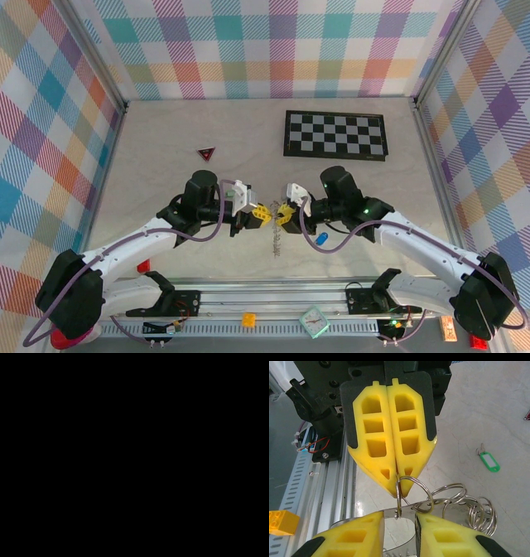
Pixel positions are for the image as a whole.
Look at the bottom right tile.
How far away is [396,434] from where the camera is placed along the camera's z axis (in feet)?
0.290

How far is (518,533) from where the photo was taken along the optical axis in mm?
238

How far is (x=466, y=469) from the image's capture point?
1.027ft

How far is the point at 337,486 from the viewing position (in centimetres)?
33.4

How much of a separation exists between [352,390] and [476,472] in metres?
0.288

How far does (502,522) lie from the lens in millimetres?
249

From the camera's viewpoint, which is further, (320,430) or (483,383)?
(483,383)

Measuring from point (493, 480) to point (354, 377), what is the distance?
296mm

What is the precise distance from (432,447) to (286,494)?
36.0 centimetres

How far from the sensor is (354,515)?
0.289 metres

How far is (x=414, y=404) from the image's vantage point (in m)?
0.091

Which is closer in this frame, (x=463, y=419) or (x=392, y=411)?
(x=392, y=411)

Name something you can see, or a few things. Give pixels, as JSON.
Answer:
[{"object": "keyring", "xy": [448, 502]}]

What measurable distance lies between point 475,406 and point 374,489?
335 millimetres

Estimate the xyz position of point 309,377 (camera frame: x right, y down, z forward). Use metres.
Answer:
(-0.055, -0.051, 0.098)

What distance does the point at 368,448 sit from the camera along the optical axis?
9.1cm

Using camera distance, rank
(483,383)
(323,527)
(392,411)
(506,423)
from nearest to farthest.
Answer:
(392,411) < (323,527) < (506,423) < (483,383)

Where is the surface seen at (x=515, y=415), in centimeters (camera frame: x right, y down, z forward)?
(28.2, -10.5, 38.1)
